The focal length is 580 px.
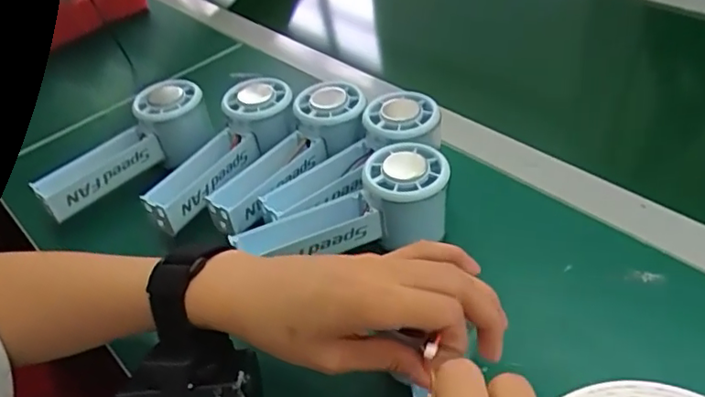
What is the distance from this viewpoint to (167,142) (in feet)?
1.577

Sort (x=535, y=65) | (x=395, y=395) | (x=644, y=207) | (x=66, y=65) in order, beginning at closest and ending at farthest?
(x=395, y=395)
(x=644, y=207)
(x=66, y=65)
(x=535, y=65)

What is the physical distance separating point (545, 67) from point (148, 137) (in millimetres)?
696

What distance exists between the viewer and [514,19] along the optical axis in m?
0.886

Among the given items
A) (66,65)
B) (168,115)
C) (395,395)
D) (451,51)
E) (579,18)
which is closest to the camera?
(395,395)

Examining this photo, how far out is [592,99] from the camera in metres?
0.945

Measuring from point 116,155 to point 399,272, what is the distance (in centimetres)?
29.6

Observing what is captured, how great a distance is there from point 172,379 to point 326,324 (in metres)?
0.090

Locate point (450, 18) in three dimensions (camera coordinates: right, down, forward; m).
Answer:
(0.166, -0.307, 0.989)

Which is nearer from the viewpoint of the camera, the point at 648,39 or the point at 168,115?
the point at 168,115

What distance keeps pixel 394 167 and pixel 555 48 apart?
2.019 feet

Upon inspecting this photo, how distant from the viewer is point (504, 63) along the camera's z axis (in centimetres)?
101.2

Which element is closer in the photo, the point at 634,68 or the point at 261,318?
the point at 261,318

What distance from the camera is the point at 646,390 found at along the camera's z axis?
294mm

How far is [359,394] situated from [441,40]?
0.848 metres

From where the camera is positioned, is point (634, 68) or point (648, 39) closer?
point (648, 39)

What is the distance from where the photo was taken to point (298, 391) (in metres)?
0.336

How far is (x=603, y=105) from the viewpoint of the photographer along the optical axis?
942 millimetres

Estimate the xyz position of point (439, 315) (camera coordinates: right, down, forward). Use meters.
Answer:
(0.039, 0.052, 0.259)

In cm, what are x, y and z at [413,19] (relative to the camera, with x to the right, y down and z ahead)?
(11.1, -32.8, 106.1)

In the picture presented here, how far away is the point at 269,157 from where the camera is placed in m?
0.455

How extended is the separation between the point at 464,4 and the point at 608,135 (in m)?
0.338

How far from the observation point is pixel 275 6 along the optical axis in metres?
1.329
